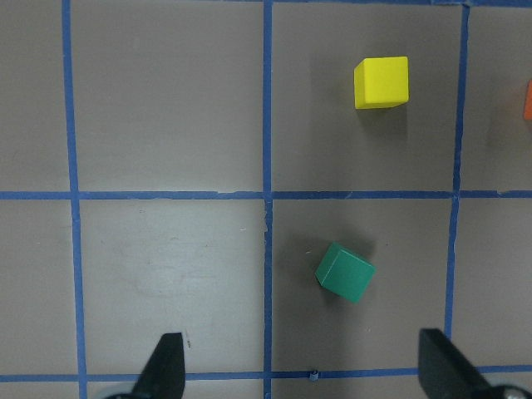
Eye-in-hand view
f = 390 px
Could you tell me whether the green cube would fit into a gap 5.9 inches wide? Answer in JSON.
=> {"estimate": true}
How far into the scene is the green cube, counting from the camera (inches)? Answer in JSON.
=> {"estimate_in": 17.7}
